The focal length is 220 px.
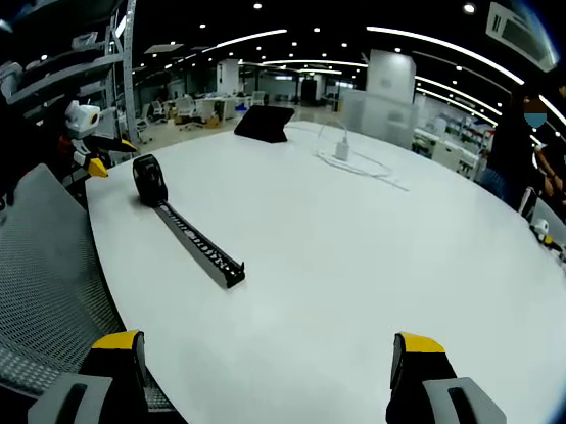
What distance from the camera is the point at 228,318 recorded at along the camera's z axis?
0.174 metres

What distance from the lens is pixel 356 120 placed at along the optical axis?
3.806 feet

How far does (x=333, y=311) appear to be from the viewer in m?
0.189

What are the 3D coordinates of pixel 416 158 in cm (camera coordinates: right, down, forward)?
(50.6, -20.9, 69.4)

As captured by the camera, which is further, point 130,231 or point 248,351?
point 130,231

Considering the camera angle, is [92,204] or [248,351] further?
[92,204]

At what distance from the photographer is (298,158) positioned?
53.4 cm

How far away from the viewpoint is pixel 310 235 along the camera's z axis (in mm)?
281

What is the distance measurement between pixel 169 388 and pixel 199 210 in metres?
0.252

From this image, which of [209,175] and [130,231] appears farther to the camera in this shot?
[209,175]

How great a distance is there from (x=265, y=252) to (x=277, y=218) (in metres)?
0.073

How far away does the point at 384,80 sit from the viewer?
3.724 m

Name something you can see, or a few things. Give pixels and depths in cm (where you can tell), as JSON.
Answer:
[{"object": "case", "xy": [149, 180], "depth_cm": 32.7}, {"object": "mesh chair", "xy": [22, 286]}]

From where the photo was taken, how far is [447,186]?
1.673 feet

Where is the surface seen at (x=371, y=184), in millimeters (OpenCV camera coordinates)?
(192, -62, 443)

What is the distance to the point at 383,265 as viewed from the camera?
242 millimetres

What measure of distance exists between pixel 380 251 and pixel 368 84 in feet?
16.566

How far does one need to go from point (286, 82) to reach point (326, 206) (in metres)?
6.329
